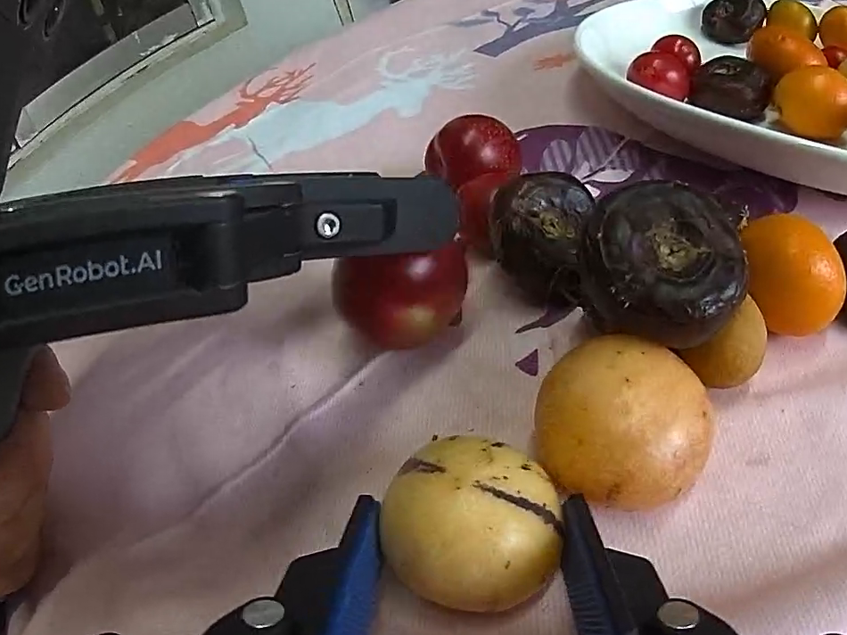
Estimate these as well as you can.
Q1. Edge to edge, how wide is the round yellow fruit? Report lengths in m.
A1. 0.042

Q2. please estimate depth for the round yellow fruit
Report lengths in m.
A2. 0.111

